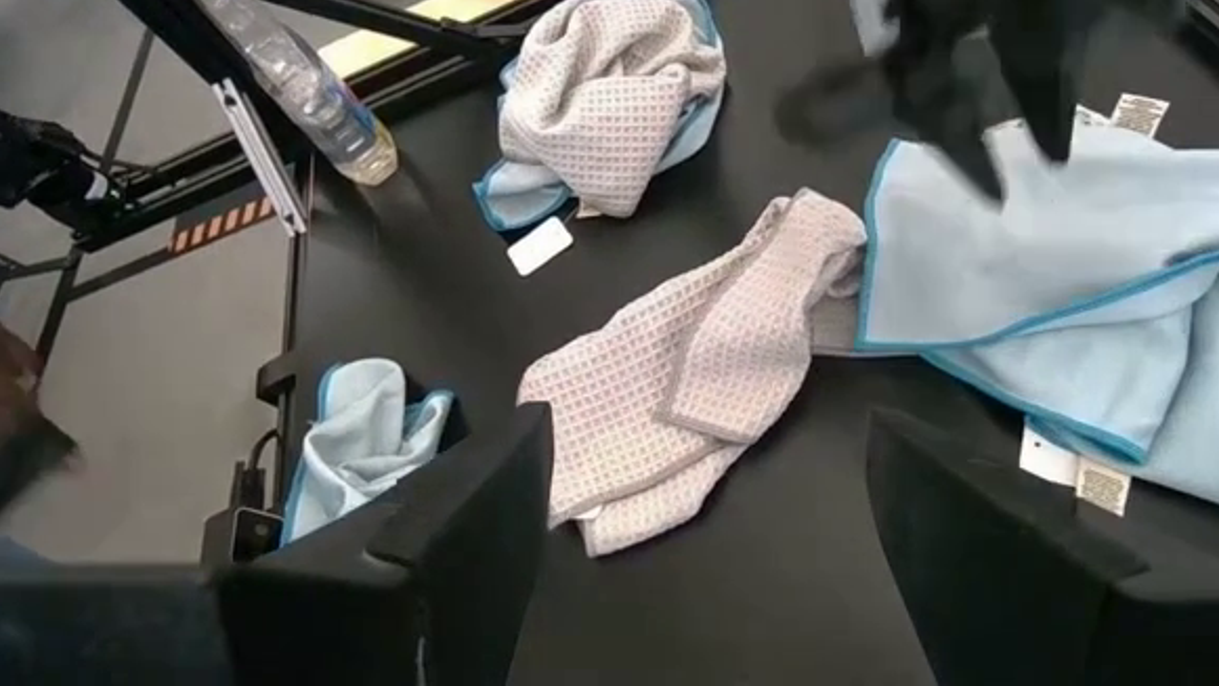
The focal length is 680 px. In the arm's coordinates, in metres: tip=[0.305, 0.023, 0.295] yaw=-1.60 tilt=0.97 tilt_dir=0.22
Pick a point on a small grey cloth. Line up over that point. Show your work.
Small grey cloth: pixel (670, 389)
Spot straight below the gripper: (866, 642)
Offset right in the picture ≈ -0.093 m
Offset up in the picture ≈ 0.145 m
Picture right, in the arm's axes = (cos(yaw), sin(yaw)) = (cos(-1.60), sin(-1.60)) = (-0.029, -1.000)
Picture up, in the arm's axes = (-sin(yaw), cos(yaw)) = (1.000, -0.029)
Move = offset right * picture right + offset up * picture up = -0.093 * (-0.029, -1.000) + 0.145 * (1.000, -0.029) = (0.148, 0.089) m
Target = tip + move = (0.305, 0.023) + (0.148, 0.089) = (0.453, 0.112) m
Length of the move = sqrt(0.148^2 + 0.089^2) = 0.173 m
Lined up to begin with (within 0.02 m)? 0.173 >= 0.02, so no
